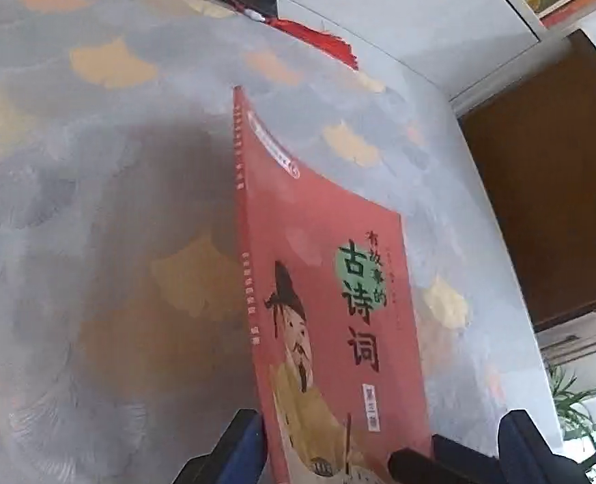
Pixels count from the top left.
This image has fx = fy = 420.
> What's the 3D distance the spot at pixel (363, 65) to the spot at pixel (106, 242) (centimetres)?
36.9
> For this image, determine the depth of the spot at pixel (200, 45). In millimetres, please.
284
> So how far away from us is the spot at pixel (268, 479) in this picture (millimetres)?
166
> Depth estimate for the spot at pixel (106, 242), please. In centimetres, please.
17.5
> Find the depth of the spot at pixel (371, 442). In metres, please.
0.192
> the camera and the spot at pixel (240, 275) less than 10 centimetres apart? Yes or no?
no
